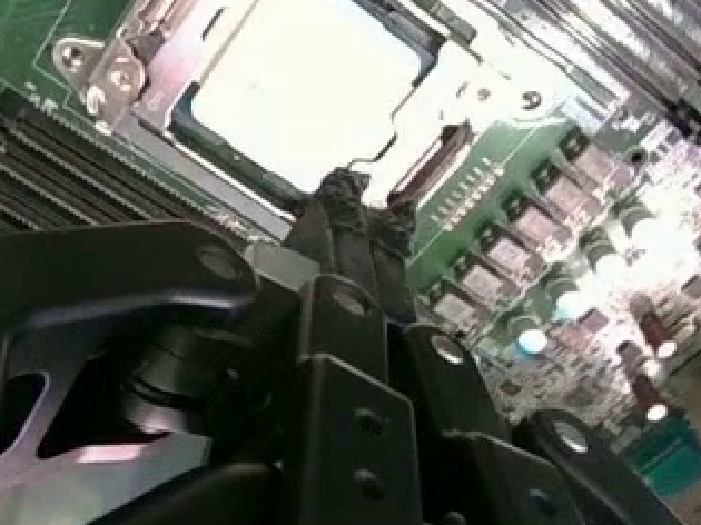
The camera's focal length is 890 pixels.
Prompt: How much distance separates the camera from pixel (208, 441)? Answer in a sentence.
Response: From the lens, pixel (208, 441) is about 11.2 cm away.

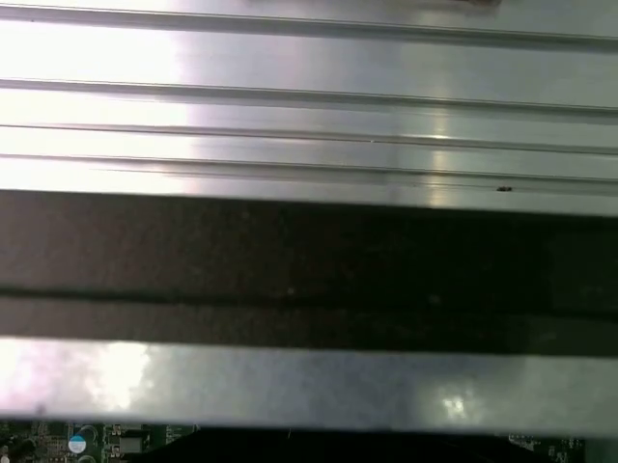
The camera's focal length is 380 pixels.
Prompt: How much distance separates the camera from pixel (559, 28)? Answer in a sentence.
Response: From the lens, pixel (559, 28) is about 21.1 cm away.

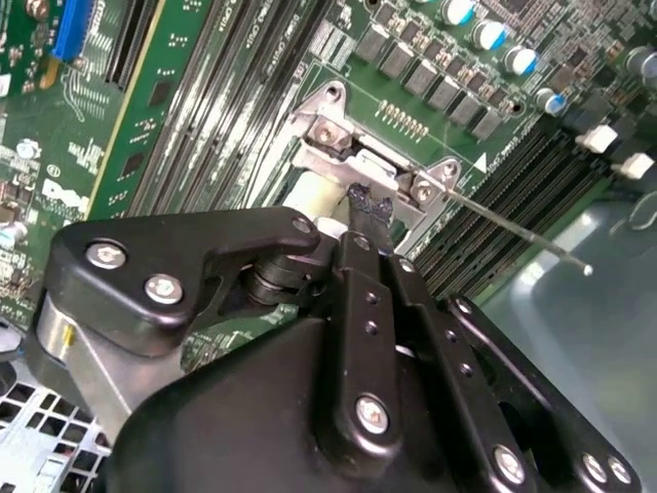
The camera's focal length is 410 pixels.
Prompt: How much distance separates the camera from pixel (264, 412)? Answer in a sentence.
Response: From the lens, pixel (264, 412) is about 6.2 cm away.

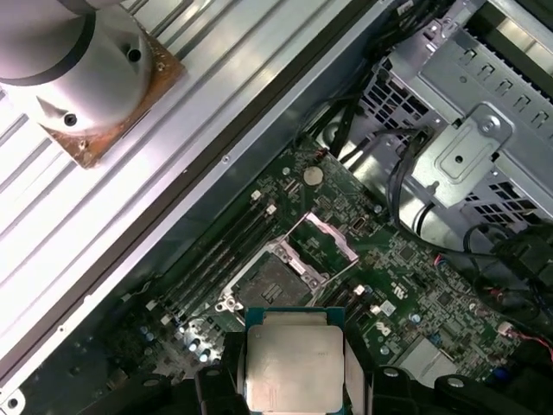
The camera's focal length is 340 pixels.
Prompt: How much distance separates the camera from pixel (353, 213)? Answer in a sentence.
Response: From the lens, pixel (353, 213) is about 34.9 cm away.

